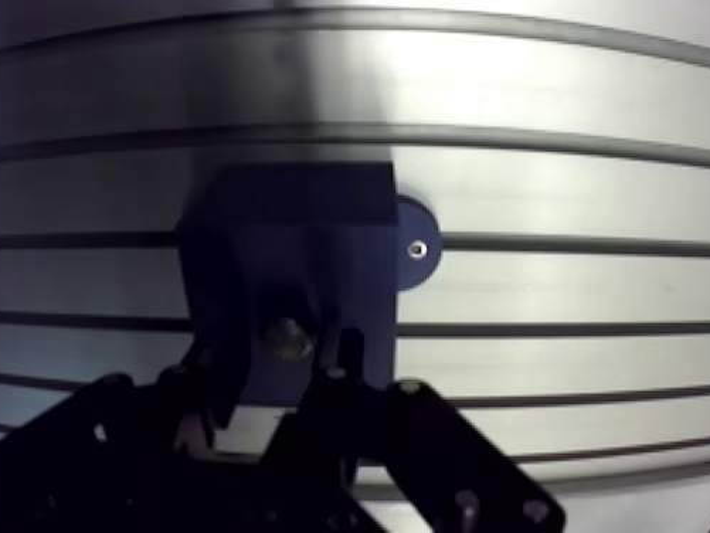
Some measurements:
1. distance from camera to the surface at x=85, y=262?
26.1 cm.
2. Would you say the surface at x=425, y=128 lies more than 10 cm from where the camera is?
Yes.
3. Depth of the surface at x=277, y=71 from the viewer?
21.6 cm.
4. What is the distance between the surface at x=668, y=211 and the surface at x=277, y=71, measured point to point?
19.6 cm.
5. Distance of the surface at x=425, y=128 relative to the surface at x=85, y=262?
18.5 cm.
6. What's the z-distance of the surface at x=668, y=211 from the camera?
23.6 cm.
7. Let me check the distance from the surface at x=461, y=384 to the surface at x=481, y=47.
17.5 cm.
